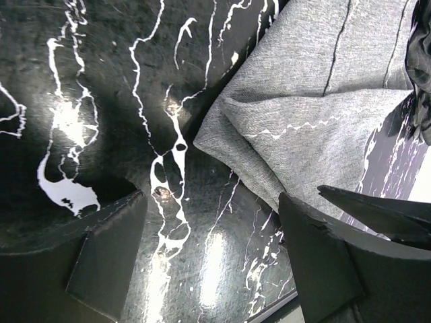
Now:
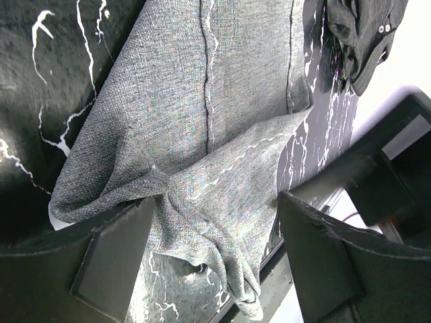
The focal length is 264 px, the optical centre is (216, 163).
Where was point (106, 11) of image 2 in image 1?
[229, 24]
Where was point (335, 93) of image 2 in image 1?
[402, 138]
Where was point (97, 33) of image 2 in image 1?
[218, 39]
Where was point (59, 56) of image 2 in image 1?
[191, 51]
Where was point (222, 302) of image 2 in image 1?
[253, 313]
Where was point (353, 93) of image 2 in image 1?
[422, 142]
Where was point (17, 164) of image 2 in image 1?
[144, 123]
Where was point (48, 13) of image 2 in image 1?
[193, 20]
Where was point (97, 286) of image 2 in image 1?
on the gripper
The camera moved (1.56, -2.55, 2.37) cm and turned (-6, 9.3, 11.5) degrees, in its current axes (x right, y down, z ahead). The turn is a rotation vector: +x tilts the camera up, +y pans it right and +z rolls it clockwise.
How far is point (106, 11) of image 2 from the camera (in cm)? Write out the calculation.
Same point in image 1: (229, 24)
Lens distortion: small
Corrected for the turn = (229, 24) rotated by (6, -9.3, -11.5) degrees = (152, -11)
Parallax in x = 152 - 106 = 46 px
Pixels from centre = 152 - 216 = -64 px
Depth = (focal length · move right - pixels from centre · move ahead) / parallax = (264 · 1.56 - (-64) · 2.37) / 46 = (411.84 - (-151.68)) / 46 = 563.52 / 46 = 12.3 cm
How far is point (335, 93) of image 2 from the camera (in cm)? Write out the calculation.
Same point in image 1: (402, 138)
Lens distortion: small
Corrected for the turn = (402, 138) rotated by (6, -9.3, -11.5) degrees = (337, 83)
Parallax in y = 83 - 93 = -10 px
Pixels from centre = 83 - 163 = -80 px
Depth = (focal length · move down - pixels from centre · move ahead) / parallax = (264 · (-2.55) - (-80) · 2.37) / (-10) = (-673.2 - (-189.6)) / (-10) = -483.6 / (-10) = 48.4 cm
